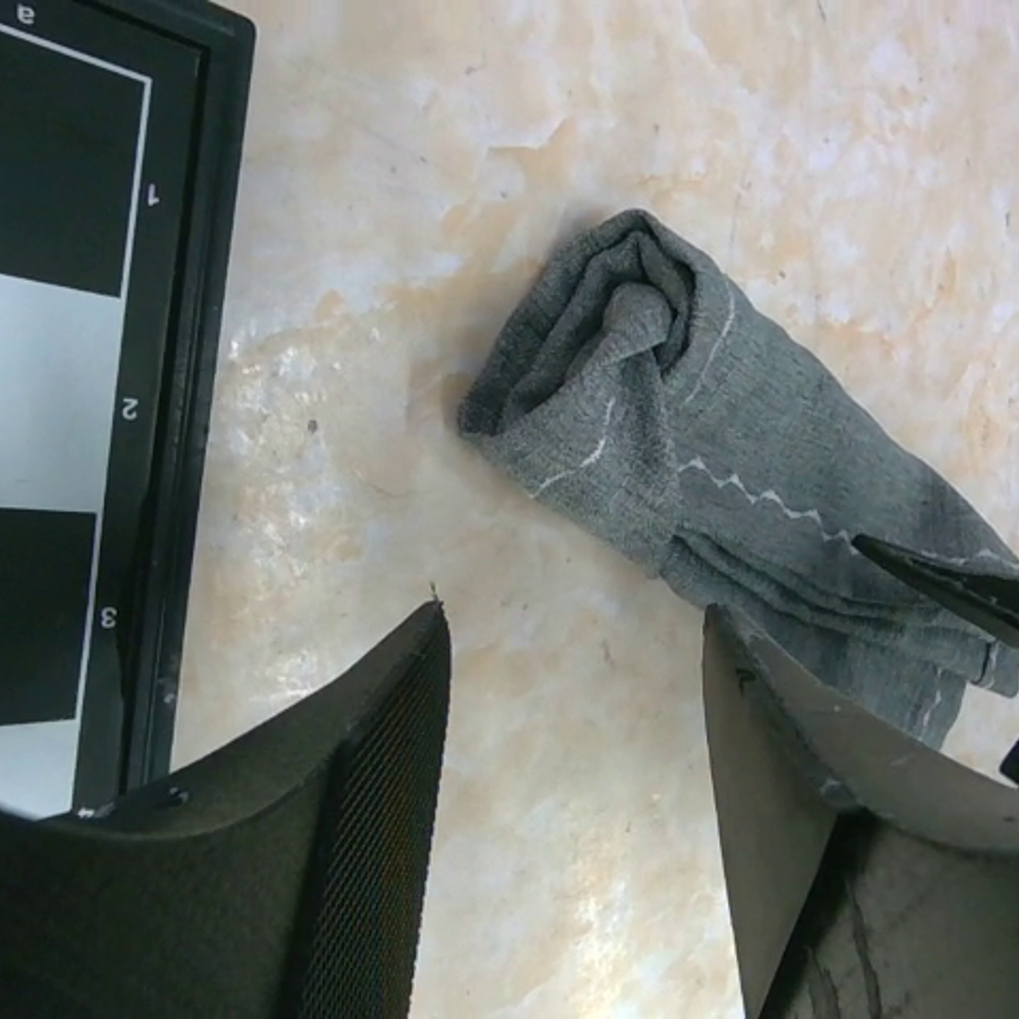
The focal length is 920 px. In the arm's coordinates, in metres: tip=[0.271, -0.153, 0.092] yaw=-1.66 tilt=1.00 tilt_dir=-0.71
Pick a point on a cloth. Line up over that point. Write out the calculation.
Cloth: pixel (665, 419)
Where the gripper would land: (345, 564)
Offset right in the picture: about 0.073 m
Offset up in the picture: about 0.032 m
Picture right, in the arm's axes = (cos(yaw), sin(yaw)) = (cos(-1.66), sin(-1.66)) = (-0.089, -0.996)
Picture up, in the arm's axes = (-sin(yaw), cos(yaw)) = (0.996, -0.089)
Move = offset right * picture right + offset up * picture up = 0.073 * (-0.089, -0.996) + 0.032 * (0.996, -0.089) = (0.025, -0.076) m
New position = tip + move = (0.271, -0.153) + (0.025, -0.076) = (0.296, -0.229) m
Distance to move = sqrt(0.025^2 + (-0.076)^2) = 0.080 m
Lined up before moving (within 0.02 m)? 0.080 >= 0.02, so no
